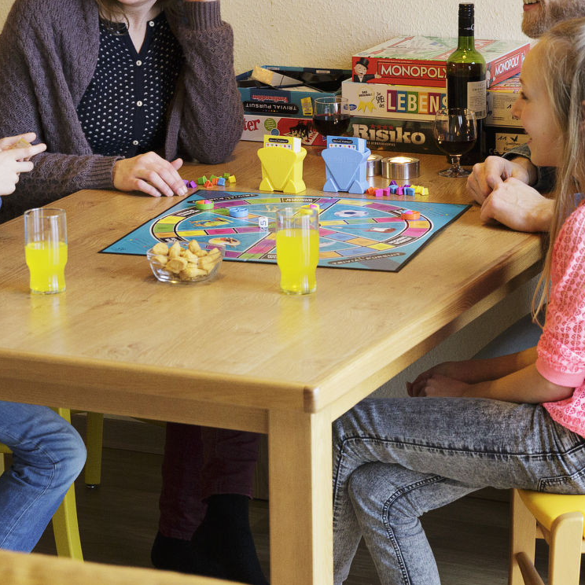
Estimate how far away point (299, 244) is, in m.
2.301
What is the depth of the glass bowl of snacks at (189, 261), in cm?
238.7
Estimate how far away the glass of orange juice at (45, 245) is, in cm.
235.5
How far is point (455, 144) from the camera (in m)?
3.121
